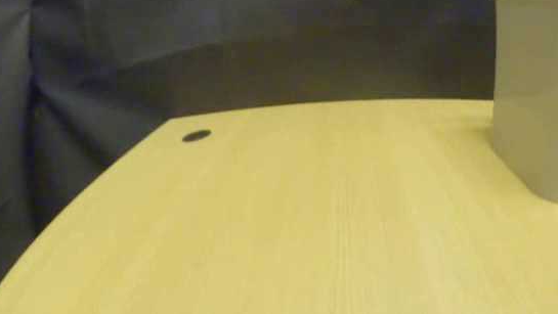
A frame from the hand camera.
> Compute the depth of the spot at x=291, y=47 in camera coordinates. [centimetres] Don't use digits.
sixty-eight centimetres
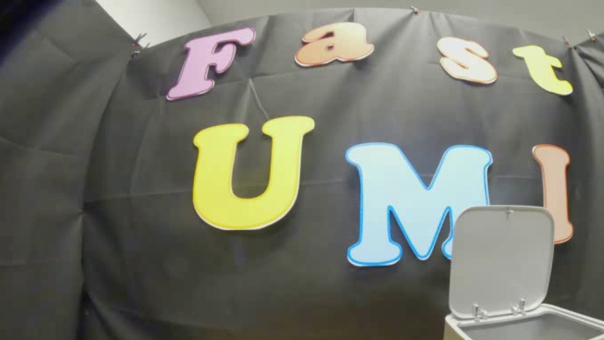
> Compute the depth of the spot at x=397, y=213 in camera coordinates. [centimetres] Don't use digits.
sixty-six centimetres
